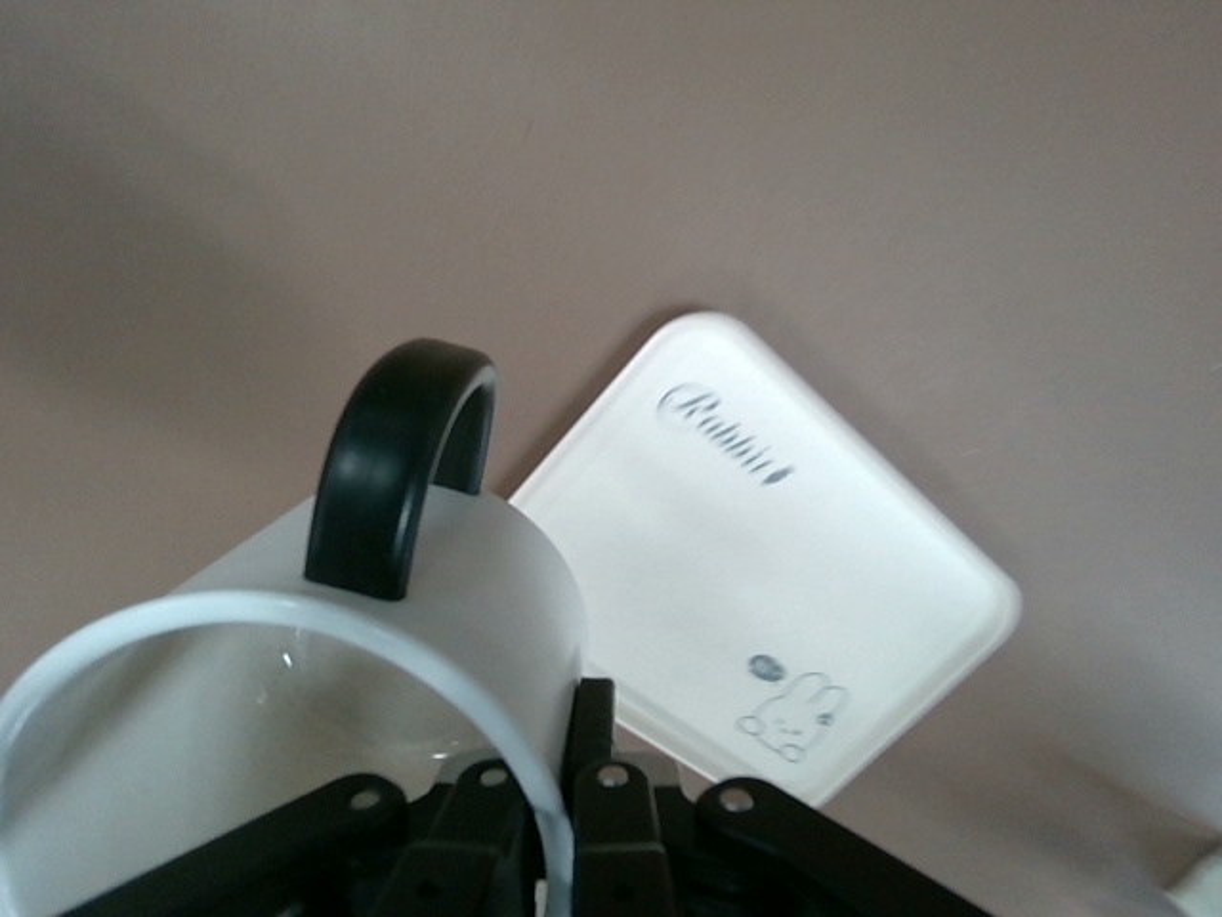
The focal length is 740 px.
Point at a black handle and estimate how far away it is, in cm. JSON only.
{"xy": [401, 469], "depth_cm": 10.7}
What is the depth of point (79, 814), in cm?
12.8
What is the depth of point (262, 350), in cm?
35.5
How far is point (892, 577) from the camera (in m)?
0.449
